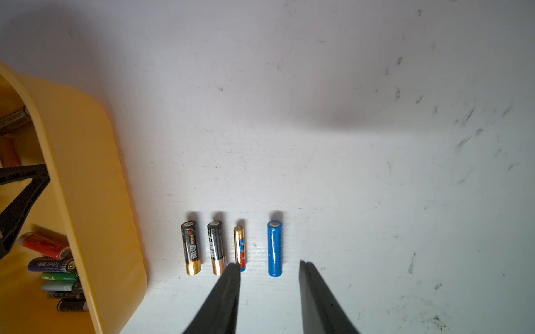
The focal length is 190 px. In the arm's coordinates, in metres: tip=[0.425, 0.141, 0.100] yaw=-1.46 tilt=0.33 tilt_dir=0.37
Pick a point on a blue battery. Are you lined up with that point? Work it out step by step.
Blue battery: pixel (274, 225)
Going straight down, the gripper lands at: (275, 209)
Offset right in the image ≈ -0.001 m
Offset up in the image ≈ -0.011 m
Image right, in the arm's axes = (cos(yaw), sin(yaw)) = (cos(-1.46), sin(-1.46)) = (0.111, -0.994)
Image up, in the arm's axes = (-sin(yaw), cos(yaw)) = (0.994, 0.111)
Move = offset right × image right + offset up × image up = -0.001 × (0.111, -0.994) + (-0.011) × (0.994, 0.111) = (-0.011, 0.000) m
Target = tip + move = (0.425, 0.141) + (-0.011, 0.000) = (0.414, 0.141) m
Distance to move = √((-0.011)² + 0.000²) = 0.011 m
Lined up (within 0.02 m)? 0.011 < 0.02, so yes
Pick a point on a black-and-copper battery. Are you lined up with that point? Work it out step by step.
Black-and-copper battery: pixel (192, 255)
Going straight down, the gripper lands at: (275, 209)
Offset right in the image ≈ -0.080 m
Offset up in the image ≈ -0.043 m
Image right, in the arm's axes = (cos(yaw), sin(yaw)) = (cos(-1.46), sin(-1.46)) = (0.111, -0.994)
Image up, in the arm's axes = (-sin(yaw), cos(yaw)) = (0.994, 0.111)
Move = offset right × image right + offset up × image up = -0.080 × (0.111, -0.994) + (-0.043) × (0.994, 0.111) = (-0.052, 0.075) m
Target = tip + move = (0.425, 0.141) + (-0.052, 0.075) = (0.373, 0.216) m
Distance to move = √((-0.052)² + 0.075²) = 0.091 m
Lined up (within 0.02 m)? 0.091 ≥ 0.02, so no
